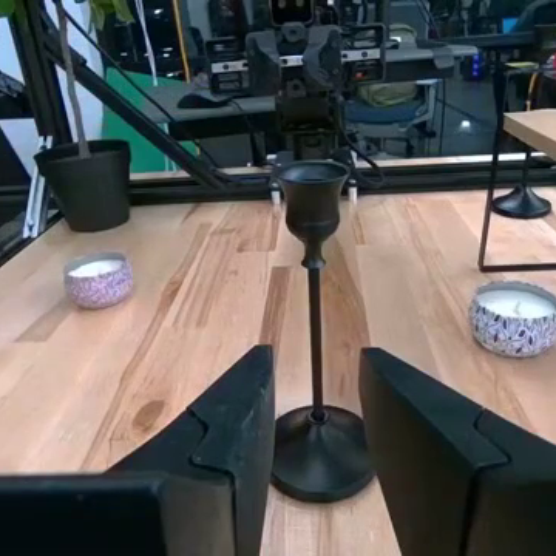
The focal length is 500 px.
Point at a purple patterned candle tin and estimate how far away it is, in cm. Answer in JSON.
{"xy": [94, 272], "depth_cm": 46.8}
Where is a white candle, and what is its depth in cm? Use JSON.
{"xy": [518, 303], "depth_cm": 37.1}
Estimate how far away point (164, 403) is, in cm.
34.5
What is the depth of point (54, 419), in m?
0.338
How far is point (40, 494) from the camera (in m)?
0.034
